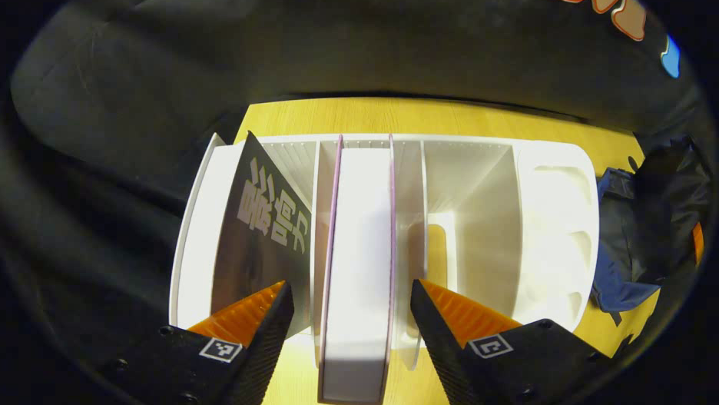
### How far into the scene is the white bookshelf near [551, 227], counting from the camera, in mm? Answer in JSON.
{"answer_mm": 167}

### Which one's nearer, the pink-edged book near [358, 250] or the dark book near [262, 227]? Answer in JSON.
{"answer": "pink-edged book"}

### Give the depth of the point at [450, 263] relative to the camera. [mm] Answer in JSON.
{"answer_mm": 317}

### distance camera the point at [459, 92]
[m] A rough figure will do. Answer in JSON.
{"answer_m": 0.37}

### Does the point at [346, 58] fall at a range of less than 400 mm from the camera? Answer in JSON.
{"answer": true}

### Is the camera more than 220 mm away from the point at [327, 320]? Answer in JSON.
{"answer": false}

